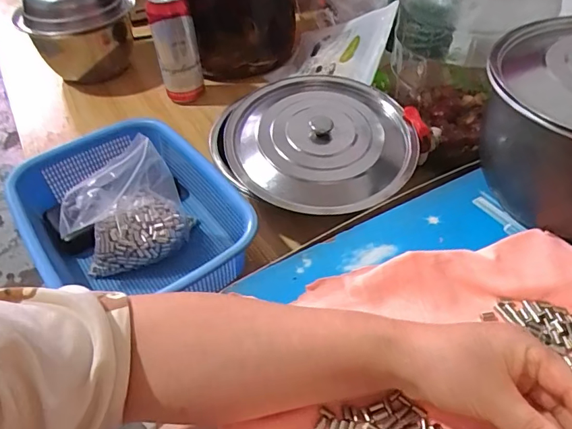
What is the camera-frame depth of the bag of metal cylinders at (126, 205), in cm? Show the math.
Opposite edges: (61, 238), (163, 159)
Physical size parallel to the image plane: about 13.6 cm
Apparent size = sqrt((163 - 61)^2 + (238 - 159)^2) = 129 px
Focal length: about 450 px
Distance from the camera = focal length * physical size / apparent size = 450 * 13.6 / 129 = 47.4 cm
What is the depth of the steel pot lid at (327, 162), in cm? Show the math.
Opposite edges: (223, 144), (419, 144)
Physical size parallel to the image plane: about 23.3 cm
Apparent size = 419 - 223 = 196 px
Distance from the camera = focal length * physical size / apparent size = 450 * 23.3 / 196 = 53.5 cm
